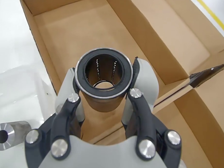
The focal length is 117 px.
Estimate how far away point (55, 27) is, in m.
0.283
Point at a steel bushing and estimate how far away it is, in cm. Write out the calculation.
Position in the image: (4, 135)
Edges: (5, 122), (15, 145)
Size in pixels = √((15 - 5)² + (145 - 122)²) = 25 px
Actual size ≈ 3.7 cm
Depth = focal length × actual size / size in pixels = 117 × 3.7 / 25 = 17.3 cm
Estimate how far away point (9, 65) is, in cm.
24.7
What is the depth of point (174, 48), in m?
0.223
